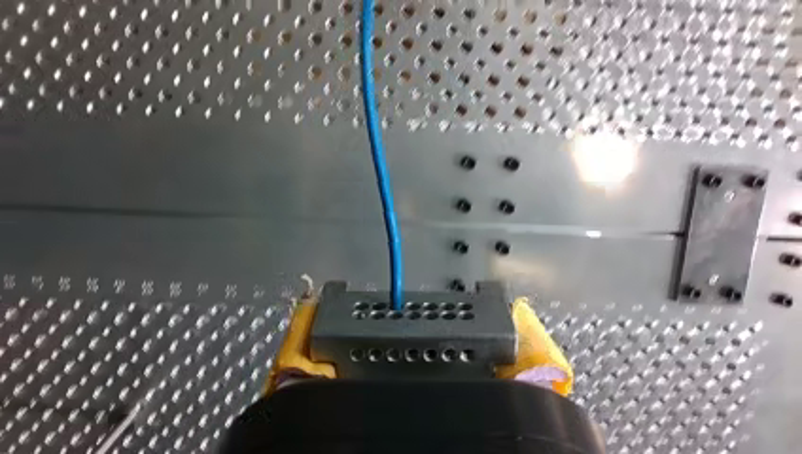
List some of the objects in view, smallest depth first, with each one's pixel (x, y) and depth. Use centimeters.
black bolt: [710, 180]; 39.6 cm
black bolt: [751, 180]; 39.7 cm
gray metal plate: [727, 203]; 40.2 cm
black bolt: [731, 294]; 41.5 cm
black bolt: [689, 292]; 41.6 cm

